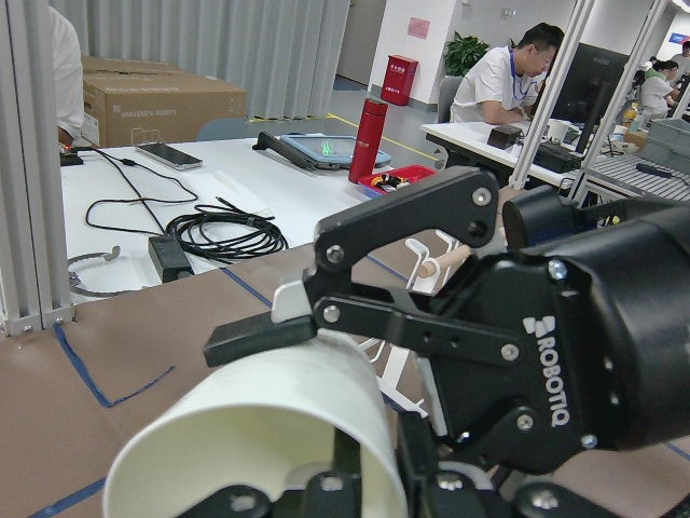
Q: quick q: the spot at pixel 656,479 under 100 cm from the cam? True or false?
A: True.
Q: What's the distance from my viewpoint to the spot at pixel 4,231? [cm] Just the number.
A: 46.1
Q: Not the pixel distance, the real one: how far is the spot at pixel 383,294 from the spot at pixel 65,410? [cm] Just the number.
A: 41.8
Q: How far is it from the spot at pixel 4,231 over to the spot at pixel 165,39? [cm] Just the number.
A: 347.6
